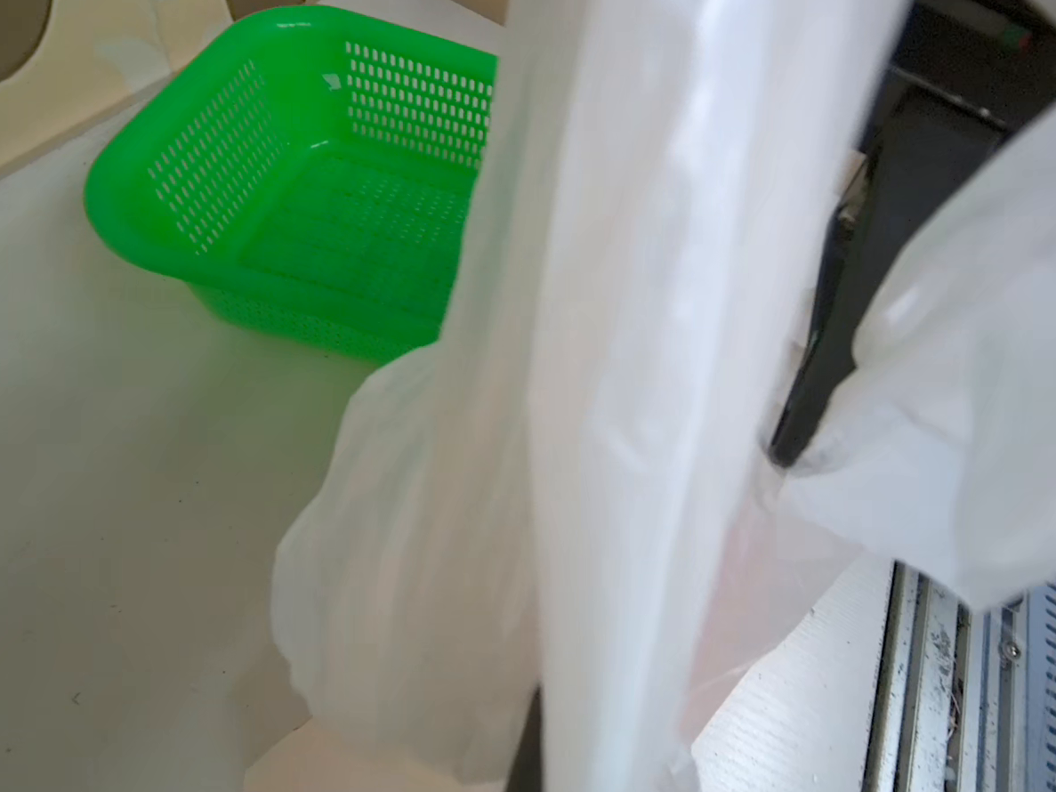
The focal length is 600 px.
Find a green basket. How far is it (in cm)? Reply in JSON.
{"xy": [284, 185], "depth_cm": 48.1}
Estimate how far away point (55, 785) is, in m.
0.273
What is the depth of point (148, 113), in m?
0.367
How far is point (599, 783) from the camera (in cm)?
7.1
